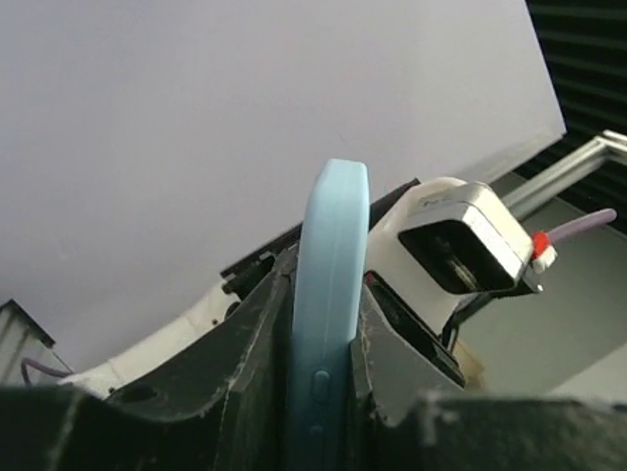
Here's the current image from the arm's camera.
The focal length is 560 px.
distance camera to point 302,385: 10.3 cm.
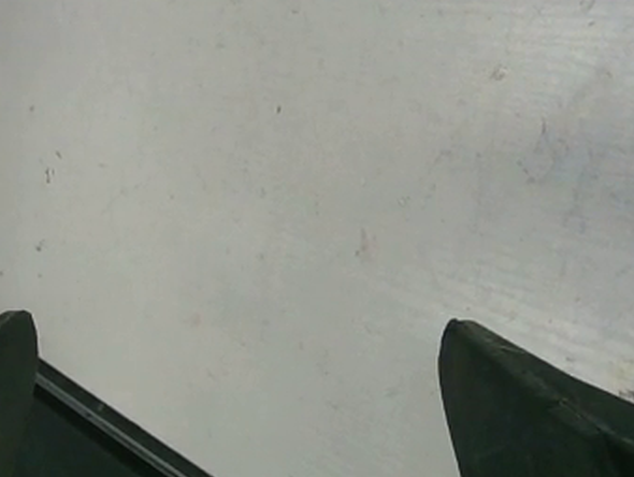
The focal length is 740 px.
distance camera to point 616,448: 8.5 cm.
